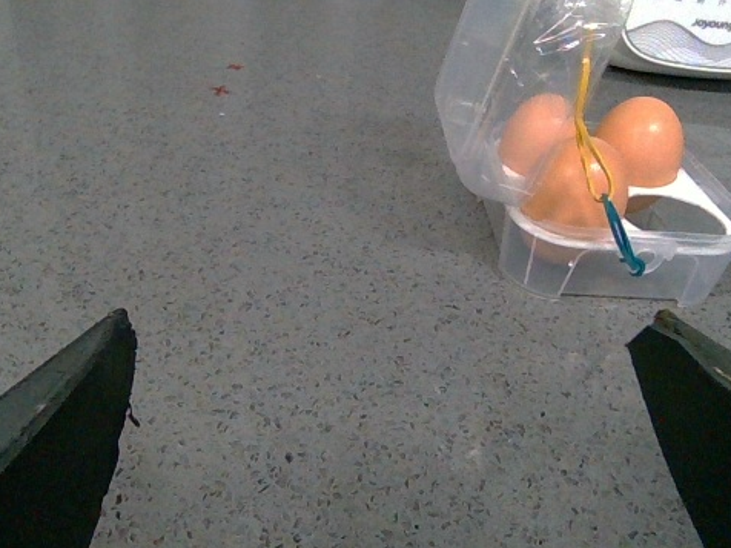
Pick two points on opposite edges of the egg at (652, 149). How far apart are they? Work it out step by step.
Real size ≈ 4.4 cm
Edges: (620, 103), (674, 179)
Size in the image = √((674 − 620)² + (179 − 103)²) = 93 px
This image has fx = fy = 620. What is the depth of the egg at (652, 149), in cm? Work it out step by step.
Depth = focal length × real size / size in the image = 620 × 4.4 / 93 = 29.3 cm
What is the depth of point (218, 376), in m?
0.216
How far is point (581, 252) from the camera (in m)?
0.245
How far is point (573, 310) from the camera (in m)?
0.257
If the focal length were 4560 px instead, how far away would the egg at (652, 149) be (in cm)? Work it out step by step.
Depth = focal length × real size / size in the image = 4560 × 4.4 / 93 = 215.7 cm
